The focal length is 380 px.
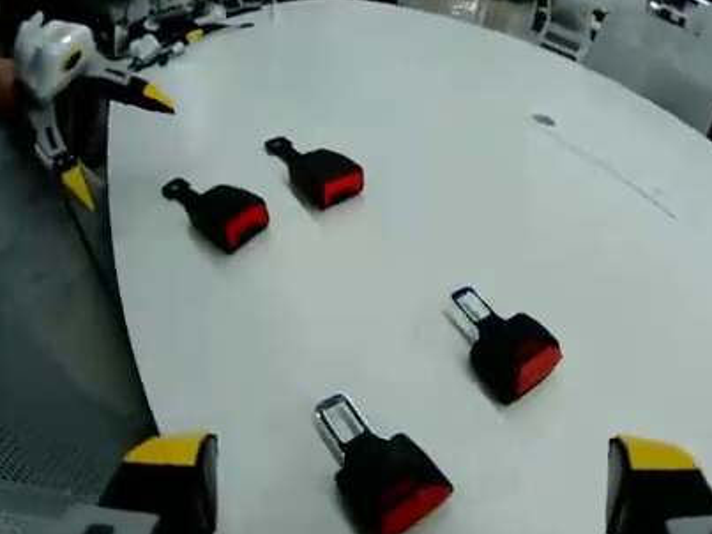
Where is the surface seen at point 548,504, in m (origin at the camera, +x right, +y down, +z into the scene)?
(0.109, 0.140, 0.165)

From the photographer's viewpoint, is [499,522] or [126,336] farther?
[126,336]

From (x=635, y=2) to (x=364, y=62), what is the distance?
15.039 ft

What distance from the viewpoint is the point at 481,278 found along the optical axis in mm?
284

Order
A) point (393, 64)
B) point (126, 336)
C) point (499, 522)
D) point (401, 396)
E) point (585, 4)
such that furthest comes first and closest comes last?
point (585, 4)
point (393, 64)
point (126, 336)
point (401, 396)
point (499, 522)

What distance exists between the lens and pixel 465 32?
3.176 ft

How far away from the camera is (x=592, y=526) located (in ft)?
0.492

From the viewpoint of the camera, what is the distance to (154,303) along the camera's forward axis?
0.270m

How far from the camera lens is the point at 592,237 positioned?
319 mm

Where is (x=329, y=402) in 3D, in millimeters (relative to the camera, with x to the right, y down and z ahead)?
(-17, 82, 217)

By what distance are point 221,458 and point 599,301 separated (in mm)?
307

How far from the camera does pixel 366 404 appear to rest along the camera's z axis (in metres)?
0.217

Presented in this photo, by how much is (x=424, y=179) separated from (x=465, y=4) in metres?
5.417

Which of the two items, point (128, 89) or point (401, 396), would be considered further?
point (128, 89)

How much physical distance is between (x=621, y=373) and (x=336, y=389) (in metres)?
0.208

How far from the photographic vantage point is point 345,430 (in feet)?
0.674

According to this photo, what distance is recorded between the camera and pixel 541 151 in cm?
43.2

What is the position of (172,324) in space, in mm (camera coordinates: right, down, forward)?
(-139, 42, 256)

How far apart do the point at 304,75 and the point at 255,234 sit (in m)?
0.442

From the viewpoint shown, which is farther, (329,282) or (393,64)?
(393,64)

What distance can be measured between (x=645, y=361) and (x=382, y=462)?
0.222 meters

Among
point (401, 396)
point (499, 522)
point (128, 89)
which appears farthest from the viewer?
point (128, 89)

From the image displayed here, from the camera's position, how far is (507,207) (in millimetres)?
345
